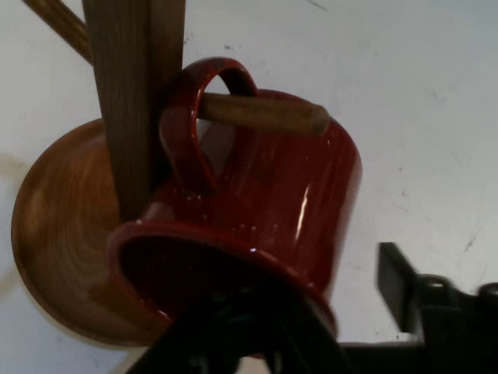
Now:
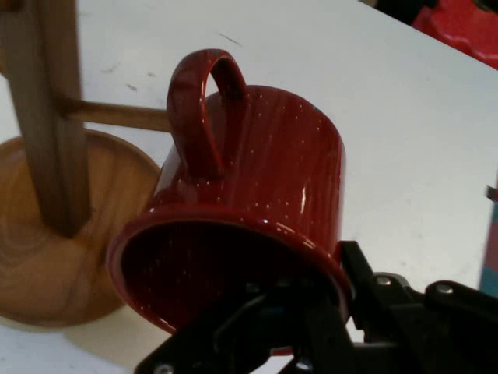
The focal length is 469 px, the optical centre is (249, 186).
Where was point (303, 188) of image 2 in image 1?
moved
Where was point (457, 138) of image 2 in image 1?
out of view
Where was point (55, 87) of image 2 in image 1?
[155, 71]
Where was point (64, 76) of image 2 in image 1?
[167, 56]
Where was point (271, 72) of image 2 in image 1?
[366, 42]
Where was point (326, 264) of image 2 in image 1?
moved
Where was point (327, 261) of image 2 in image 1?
moved
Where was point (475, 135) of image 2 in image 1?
out of view
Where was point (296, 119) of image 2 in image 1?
moved
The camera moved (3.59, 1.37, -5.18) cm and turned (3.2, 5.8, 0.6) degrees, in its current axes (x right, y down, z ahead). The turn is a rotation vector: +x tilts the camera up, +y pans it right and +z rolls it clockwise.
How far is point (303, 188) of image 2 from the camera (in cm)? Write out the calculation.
Match in image 1: it moved, so can't triangulate
Depth ≈ 15.0 cm
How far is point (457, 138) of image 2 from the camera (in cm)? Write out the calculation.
Match in image 1: out of view, so can't triangulate
Depth ≈ 48.6 cm
